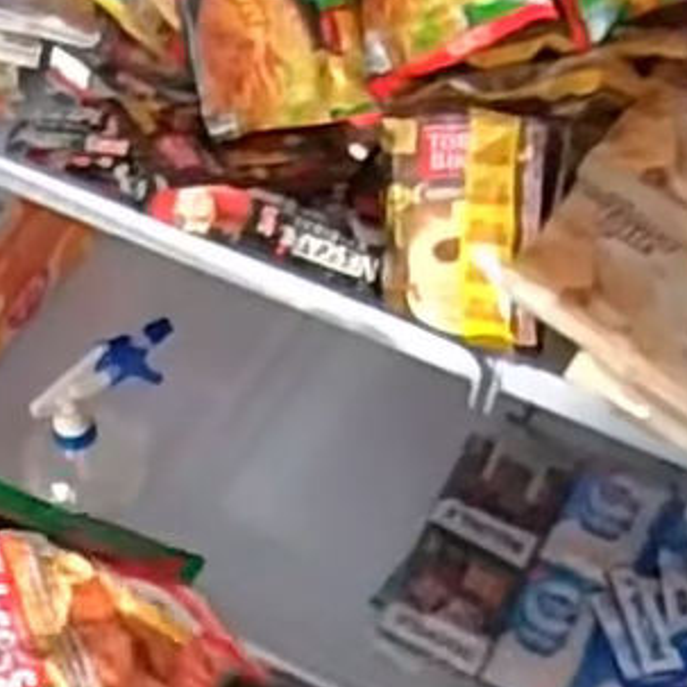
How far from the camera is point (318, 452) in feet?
3.61

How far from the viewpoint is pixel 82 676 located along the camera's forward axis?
31.4 centimetres

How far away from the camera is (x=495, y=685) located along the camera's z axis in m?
1.02

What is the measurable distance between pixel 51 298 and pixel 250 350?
17.6cm

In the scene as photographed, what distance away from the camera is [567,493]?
3.566 feet

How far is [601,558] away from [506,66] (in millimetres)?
462

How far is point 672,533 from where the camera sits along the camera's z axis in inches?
41.54

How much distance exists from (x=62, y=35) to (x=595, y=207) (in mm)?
312

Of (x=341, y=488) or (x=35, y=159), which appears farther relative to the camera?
(x=341, y=488)

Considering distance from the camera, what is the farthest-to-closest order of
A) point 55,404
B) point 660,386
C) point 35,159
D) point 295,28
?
point 55,404 > point 35,159 > point 295,28 > point 660,386

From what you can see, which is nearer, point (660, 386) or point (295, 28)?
point (660, 386)

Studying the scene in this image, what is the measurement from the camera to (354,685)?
3.328 ft

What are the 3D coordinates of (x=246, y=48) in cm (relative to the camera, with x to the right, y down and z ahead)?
(-4.9, -14.9, 72.2)

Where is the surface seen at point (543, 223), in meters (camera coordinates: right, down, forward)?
(0.094, -0.057, 0.687)

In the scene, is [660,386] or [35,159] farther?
[35,159]

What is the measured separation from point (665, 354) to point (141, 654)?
383 millimetres

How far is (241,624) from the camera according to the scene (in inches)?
40.85

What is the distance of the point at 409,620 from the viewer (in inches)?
40.72

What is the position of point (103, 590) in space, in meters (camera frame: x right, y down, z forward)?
(-0.055, 0.056, 0.327)

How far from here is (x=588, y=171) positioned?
2.362ft

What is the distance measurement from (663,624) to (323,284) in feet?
1.31

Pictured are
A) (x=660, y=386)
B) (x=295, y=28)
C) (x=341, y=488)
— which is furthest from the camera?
(x=341, y=488)

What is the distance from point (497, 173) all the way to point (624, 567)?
0.45m
